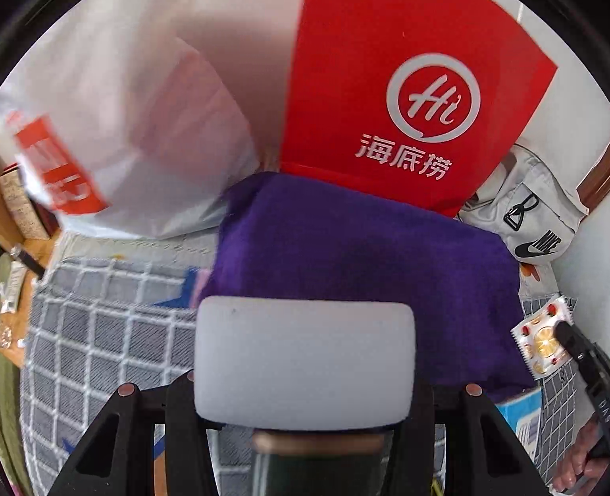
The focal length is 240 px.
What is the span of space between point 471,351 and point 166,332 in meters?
0.304

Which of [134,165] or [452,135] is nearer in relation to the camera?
[134,165]

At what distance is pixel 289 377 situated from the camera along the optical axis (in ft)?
0.170

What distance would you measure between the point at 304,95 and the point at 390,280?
0.185m

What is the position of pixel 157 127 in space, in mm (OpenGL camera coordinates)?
(-81, 69, -105)

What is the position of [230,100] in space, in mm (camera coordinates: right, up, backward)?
(-57, 118, -162)

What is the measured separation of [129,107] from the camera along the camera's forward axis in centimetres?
8.0

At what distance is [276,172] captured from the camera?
0.749 feet

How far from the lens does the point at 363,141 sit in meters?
0.196

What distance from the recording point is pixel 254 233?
0.195 meters

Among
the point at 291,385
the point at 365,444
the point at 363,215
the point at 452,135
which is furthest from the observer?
the point at 363,215

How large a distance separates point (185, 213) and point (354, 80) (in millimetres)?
170

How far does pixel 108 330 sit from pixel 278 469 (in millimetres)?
183

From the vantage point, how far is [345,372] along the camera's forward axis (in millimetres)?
53

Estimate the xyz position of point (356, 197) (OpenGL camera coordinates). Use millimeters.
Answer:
(52, 51, -240)

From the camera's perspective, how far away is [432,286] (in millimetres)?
238

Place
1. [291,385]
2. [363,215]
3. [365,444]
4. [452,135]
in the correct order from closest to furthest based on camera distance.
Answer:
[291,385]
[365,444]
[452,135]
[363,215]

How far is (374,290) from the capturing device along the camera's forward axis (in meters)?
0.222

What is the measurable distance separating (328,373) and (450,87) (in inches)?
8.20

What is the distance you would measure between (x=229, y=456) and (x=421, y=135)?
1.002 ft

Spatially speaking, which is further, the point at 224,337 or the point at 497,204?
the point at 497,204

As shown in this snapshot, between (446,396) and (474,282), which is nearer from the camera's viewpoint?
(446,396)

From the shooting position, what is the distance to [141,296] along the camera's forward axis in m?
0.179
